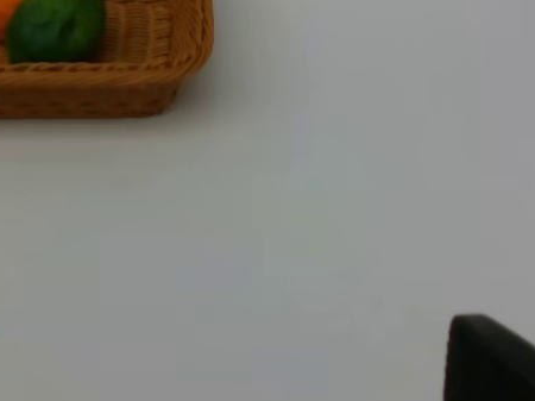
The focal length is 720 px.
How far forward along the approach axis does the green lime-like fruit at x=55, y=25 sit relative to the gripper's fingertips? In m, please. Still 0.426m.
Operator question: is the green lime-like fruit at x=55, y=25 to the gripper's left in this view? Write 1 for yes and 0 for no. 1
